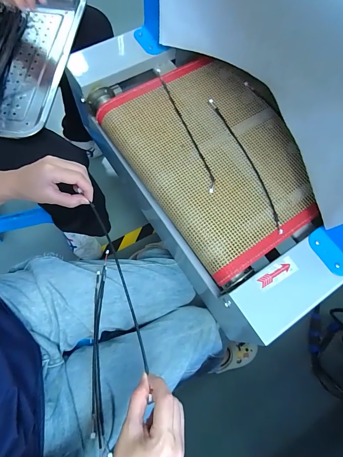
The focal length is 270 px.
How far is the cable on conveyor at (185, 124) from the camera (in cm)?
50.5
